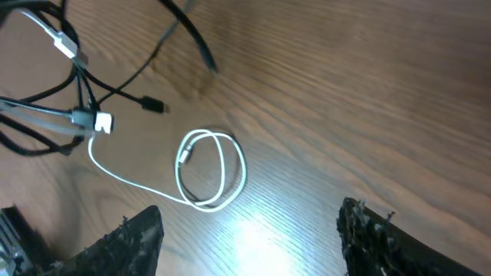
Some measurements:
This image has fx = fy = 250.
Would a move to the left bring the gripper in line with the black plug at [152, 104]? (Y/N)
Y
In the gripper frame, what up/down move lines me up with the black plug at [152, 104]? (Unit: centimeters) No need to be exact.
down 4 cm
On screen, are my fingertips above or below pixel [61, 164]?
below
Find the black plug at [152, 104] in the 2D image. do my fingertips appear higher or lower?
lower
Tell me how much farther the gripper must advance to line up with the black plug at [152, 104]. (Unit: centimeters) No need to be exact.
~29 cm
